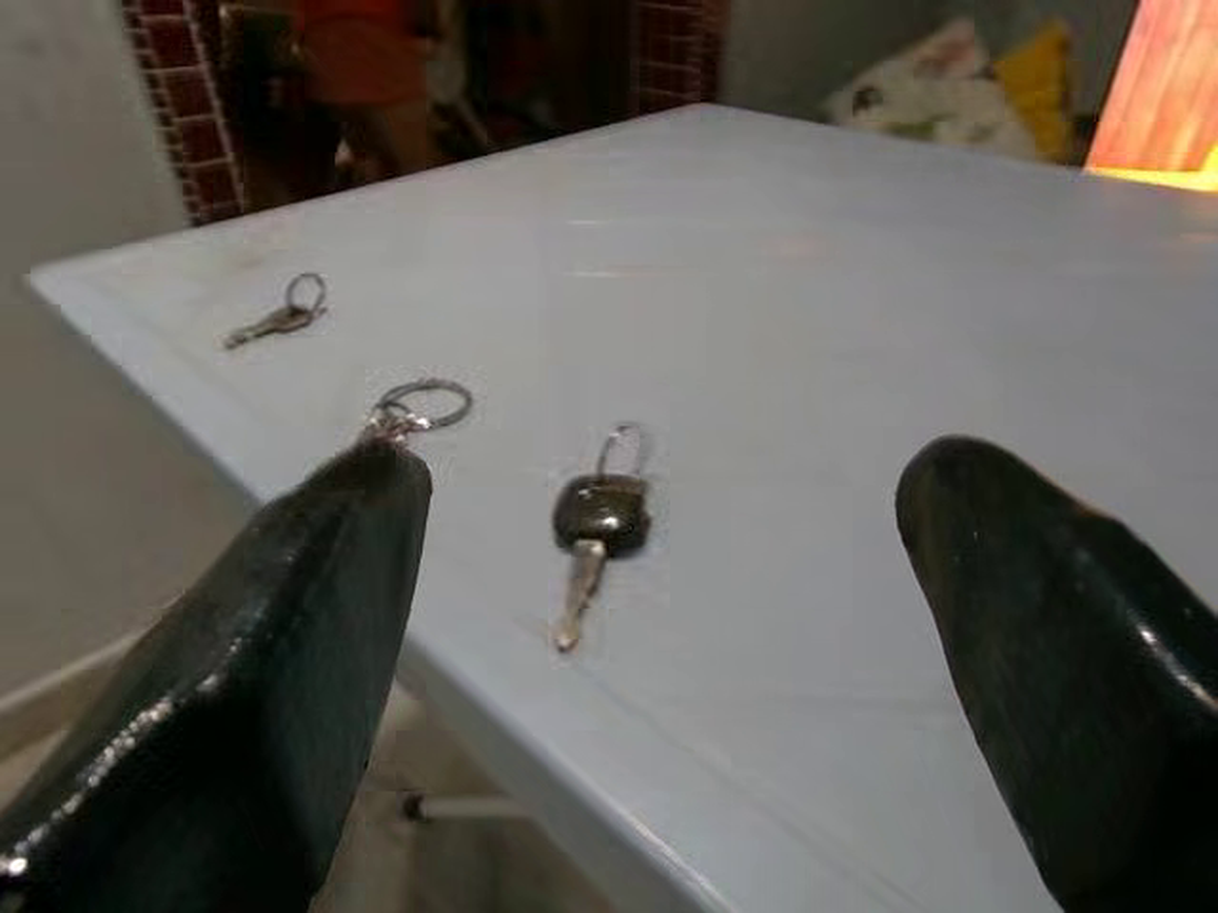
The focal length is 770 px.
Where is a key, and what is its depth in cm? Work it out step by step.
Location: (602, 522)
Opposite edges: (556, 538), (646, 537)
Apparent span = √((646 - 556)² + (538 - 537)²) = 90 px
Physical span ≈ 3.2 cm
Distance from the camera = focal length · physical span / apparent span = 770 · 3.2 / 90 = 27.4 cm
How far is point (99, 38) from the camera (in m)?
0.855
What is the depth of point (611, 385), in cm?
36.8
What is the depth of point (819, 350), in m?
0.401
